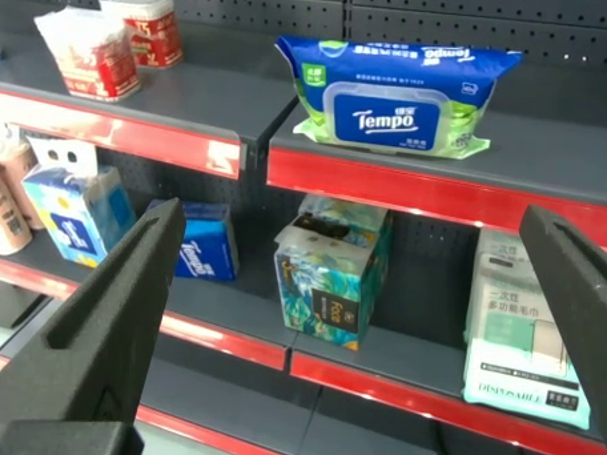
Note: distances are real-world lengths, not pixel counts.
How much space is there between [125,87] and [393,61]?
0.313m

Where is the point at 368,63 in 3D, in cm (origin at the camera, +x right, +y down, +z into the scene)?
(5.4, -13.5, 36.0)

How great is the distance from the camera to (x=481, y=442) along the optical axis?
34.85 inches

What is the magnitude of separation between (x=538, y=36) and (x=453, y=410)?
0.514 m

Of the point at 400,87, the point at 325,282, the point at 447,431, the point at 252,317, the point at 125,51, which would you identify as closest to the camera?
the point at 400,87

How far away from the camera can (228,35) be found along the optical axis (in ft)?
2.160

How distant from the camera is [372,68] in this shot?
14.16 inches

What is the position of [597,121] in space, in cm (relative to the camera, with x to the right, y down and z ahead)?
(31.5, -11.3, 45.4)

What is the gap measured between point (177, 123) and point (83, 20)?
15.8cm

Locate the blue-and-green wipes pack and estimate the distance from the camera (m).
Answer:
[397,104], 0.371 m

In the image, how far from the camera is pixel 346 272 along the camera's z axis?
0.568 m

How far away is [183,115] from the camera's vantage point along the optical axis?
46.9 cm

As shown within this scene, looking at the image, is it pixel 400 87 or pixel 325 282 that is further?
pixel 325 282

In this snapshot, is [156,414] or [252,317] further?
[156,414]

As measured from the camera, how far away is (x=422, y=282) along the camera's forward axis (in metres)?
0.771

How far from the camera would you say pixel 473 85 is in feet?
1.136

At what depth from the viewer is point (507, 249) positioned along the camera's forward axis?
69.5 cm

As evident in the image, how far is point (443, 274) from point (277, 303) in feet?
1.001
